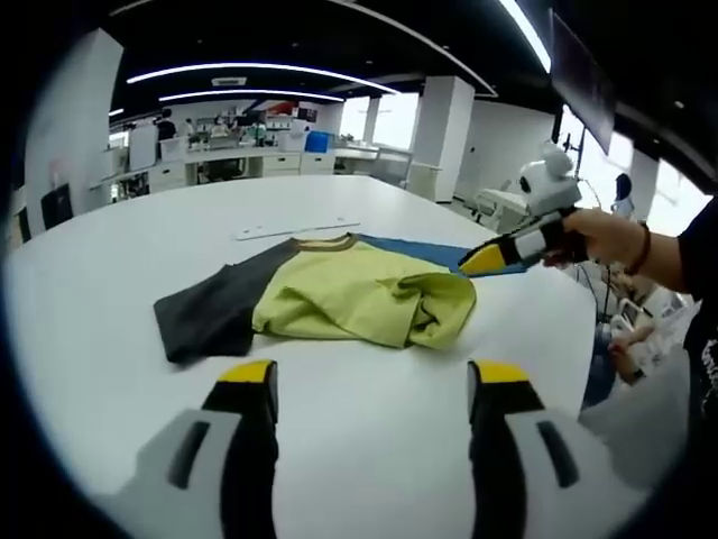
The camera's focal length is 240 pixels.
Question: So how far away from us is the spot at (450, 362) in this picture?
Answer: Approx. 24.3 centimeters.

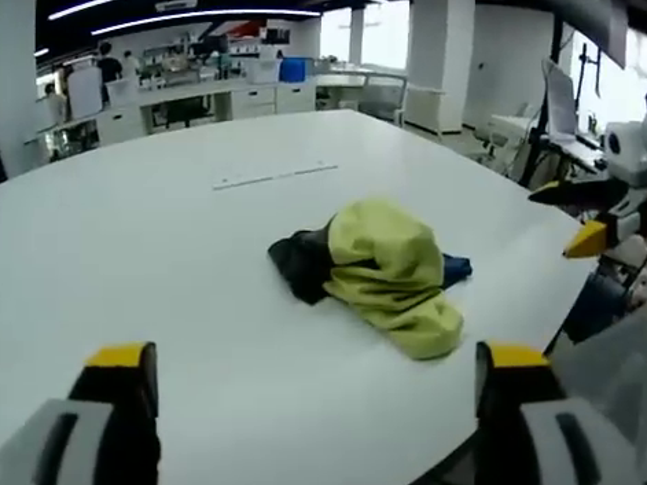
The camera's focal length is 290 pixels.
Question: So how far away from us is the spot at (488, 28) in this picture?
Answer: Approx. 344.2 centimeters.

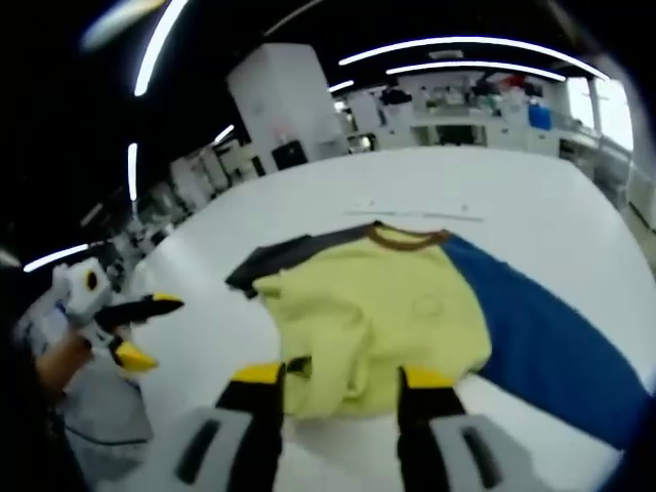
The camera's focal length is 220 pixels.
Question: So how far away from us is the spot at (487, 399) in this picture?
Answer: Approx. 12.3 centimeters.

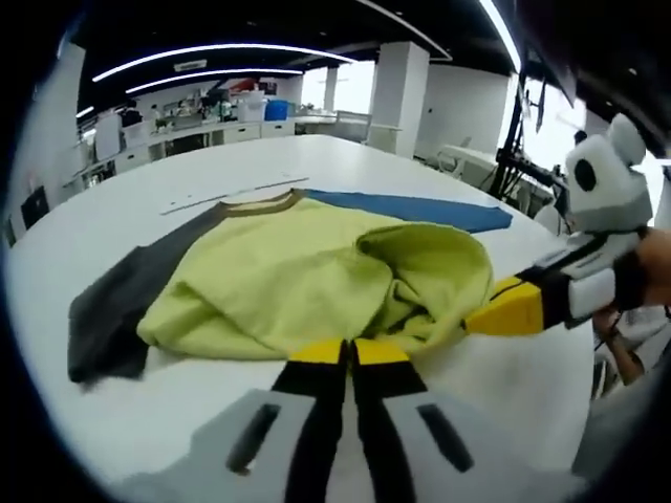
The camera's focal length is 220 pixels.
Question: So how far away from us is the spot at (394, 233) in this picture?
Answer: Approx. 15.9 centimeters.

